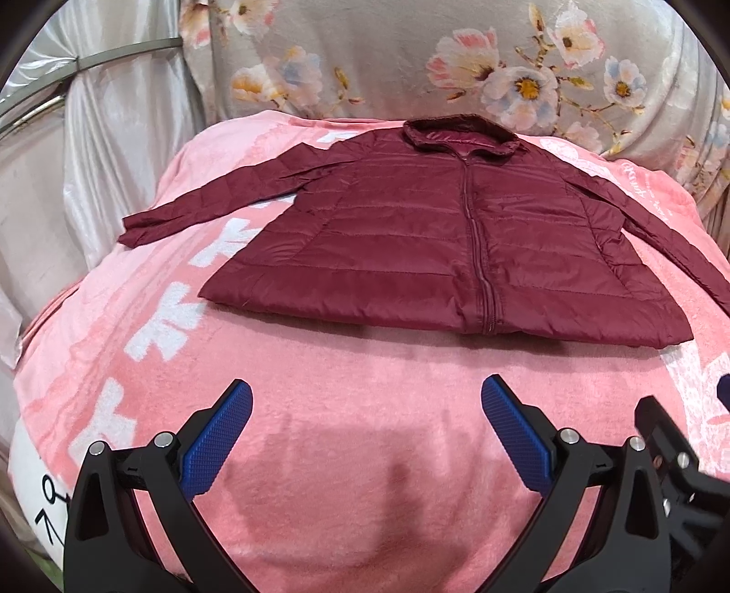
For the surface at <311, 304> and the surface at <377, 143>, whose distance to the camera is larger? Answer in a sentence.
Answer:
That's the surface at <377, 143>.
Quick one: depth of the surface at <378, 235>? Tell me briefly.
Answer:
282 millimetres.
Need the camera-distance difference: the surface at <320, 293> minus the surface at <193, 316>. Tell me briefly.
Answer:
Roughly -40 millimetres.
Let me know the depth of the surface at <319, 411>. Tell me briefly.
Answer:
About 181 millimetres.
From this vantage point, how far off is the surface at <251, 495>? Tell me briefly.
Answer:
Close to 137 millimetres.
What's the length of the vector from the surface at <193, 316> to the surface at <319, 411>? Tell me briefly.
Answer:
Looks like 178 millimetres.
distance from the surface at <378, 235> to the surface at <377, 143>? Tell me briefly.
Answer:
~341 millimetres
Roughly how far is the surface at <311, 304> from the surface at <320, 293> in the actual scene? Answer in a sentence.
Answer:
It comes to 11 millimetres.
